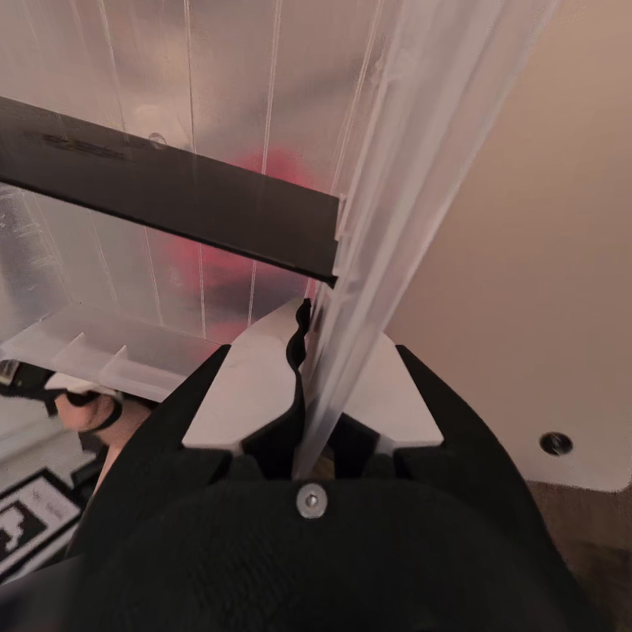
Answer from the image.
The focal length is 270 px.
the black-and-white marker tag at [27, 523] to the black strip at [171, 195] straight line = 120.1 centimeters.
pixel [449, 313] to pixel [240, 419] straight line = 37.1 centimeters.
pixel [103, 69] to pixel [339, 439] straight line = 19.0 centimeters.
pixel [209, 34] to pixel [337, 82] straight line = 5.6 centimeters.
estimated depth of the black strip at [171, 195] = 8.8 centimeters.
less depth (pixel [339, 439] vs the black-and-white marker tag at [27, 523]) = Pixel [339, 439].
